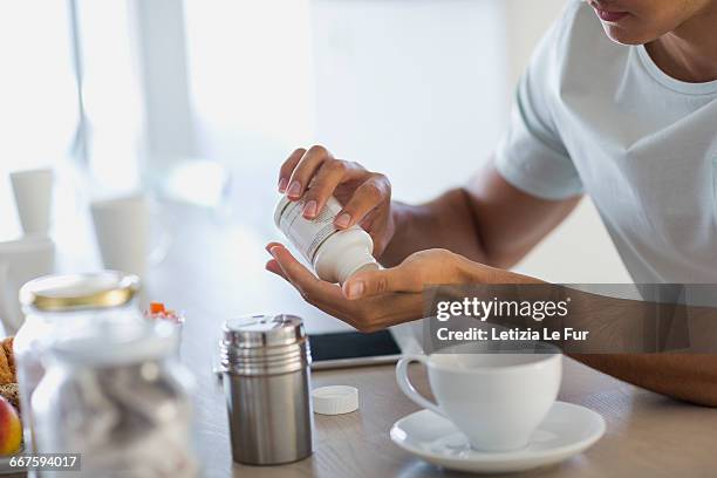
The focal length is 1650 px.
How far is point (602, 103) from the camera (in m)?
1.744
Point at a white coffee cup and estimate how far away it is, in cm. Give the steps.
Location: (490, 390)
Endpoints: (398, 383), (557, 395)
Size in pixels = √((557 − 398)² + (395 − 383)²) = 159 px
Physical size ≈ 11.2 cm
Depth = focal length × physical size ÷ size in pixels = 1650 × 11.2 ÷ 159 = 116.2 cm
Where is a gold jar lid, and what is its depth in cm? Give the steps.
Location: (80, 291)
Endpoints: (20, 295), (138, 286)
Size in pixels = √((138 − 20)² + (295 − 286)²) = 118 px
Physical size ≈ 7.7 cm
Depth = focal length × physical size ÷ size in pixels = 1650 × 7.7 ÷ 118 = 107.7 cm
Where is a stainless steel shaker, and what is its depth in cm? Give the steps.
Location: (267, 388)
Endpoints: (261, 315), (273, 464)
Size in pixels = √((273 − 261)² + (464 − 315)²) = 149 px
Physical size ≈ 11.0 cm
Depth = focal length × physical size ÷ size in pixels = 1650 × 11.0 ÷ 149 = 121.8 cm
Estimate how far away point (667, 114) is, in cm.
164.8
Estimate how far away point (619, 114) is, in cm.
172.0
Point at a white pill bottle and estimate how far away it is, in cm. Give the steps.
Location: (326, 240)
Endpoints: (277, 206), (376, 268)
Size in pixels = √((376 − 277)² + (268 − 206)²) = 117 px
Physical size ≈ 9.5 cm
Depth = focal length × physical size ÷ size in pixels = 1650 × 9.5 ÷ 117 = 134.0 cm
